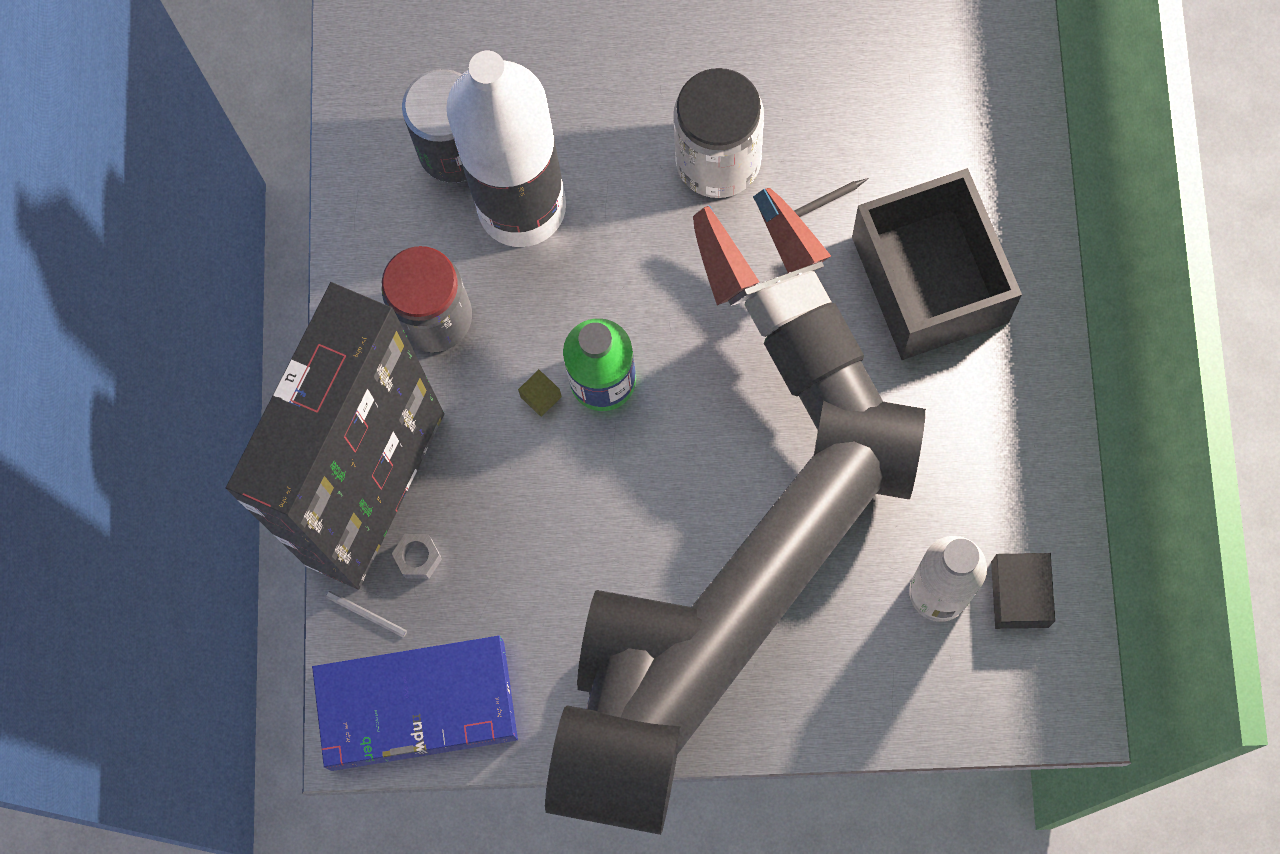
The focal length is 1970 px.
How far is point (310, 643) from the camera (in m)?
1.833
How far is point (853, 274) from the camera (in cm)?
190.9
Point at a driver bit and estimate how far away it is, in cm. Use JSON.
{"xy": [366, 614], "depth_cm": 183.2}
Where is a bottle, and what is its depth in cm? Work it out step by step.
Position in the image: (507, 150)
Edge pixels: (461, 162), (552, 134)
Size in pixels = √((552 - 461)² + (162 - 134)²) = 95 px
Real size ≈ 8.5 cm
Depth = focal length × real size / size in pixels = 1970 × 8.5 / 95 = 176.3 cm
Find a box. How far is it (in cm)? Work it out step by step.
Position in the image: (414, 703)
Edge pixels: (318, 719), (510, 687)
Size in pixels = √((510 - 318)² + (719 - 687)²) = 195 px
Real size ≈ 17.5 cm
Depth = focal length × real size / size in pixels = 1970 × 17.5 / 195 = 176.8 cm
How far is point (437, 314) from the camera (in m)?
1.810
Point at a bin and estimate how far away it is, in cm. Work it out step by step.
Position in the image: (935, 263)
Edge pixels: (905, 189), (965, 337)
Size in pixels = √((965 - 905)² + (337 - 189)²) = 160 px
Real size ≈ 15.1 cm
Depth = focal length × real size / size in pixels = 1970 × 15.1 / 160 = 185.9 cm
